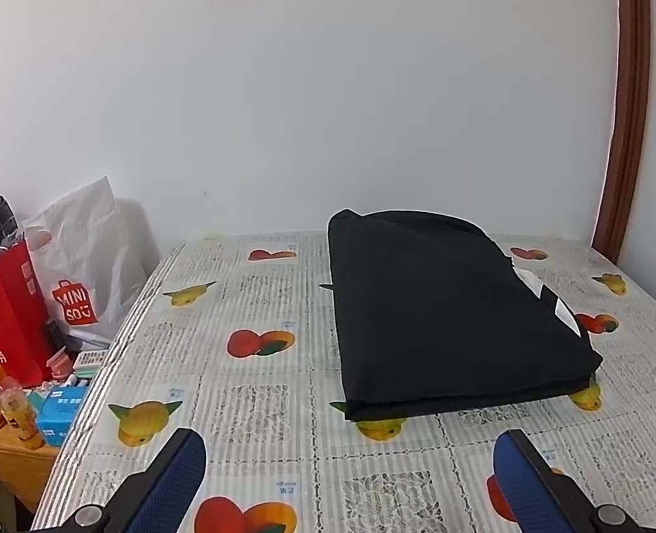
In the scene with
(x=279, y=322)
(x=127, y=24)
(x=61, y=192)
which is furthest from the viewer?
(x=61, y=192)

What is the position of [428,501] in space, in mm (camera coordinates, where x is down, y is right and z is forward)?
(182, 78, 261)

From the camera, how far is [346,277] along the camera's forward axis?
0.483 meters

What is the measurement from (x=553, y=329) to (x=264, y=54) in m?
0.617

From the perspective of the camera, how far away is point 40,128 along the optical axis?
620 millimetres

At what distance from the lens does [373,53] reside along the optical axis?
629 millimetres

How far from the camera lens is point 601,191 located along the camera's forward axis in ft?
2.418

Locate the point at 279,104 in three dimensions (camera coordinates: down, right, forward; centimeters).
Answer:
(-28.9, -8.7, 65.8)

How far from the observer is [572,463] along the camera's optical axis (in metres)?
0.275

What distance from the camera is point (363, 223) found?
1.933ft

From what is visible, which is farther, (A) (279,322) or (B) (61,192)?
(B) (61,192)

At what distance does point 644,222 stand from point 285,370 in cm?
80.2

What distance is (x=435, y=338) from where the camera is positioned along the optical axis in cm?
35.9

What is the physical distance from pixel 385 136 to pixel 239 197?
289mm

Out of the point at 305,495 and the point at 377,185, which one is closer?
the point at 305,495

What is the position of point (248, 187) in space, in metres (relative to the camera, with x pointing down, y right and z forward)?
(-0.149, -0.147, 0.711)

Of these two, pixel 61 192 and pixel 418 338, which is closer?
pixel 418 338

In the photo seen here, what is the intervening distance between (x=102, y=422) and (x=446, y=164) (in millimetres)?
688

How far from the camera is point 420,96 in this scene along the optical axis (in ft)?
2.168

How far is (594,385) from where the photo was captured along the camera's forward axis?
364 mm

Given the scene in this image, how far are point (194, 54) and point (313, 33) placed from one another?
8.33 inches

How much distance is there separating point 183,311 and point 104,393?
0.557 feet

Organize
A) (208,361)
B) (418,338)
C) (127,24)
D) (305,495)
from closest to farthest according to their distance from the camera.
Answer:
(305,495) → (418,338) → (208,361) → (127,24)
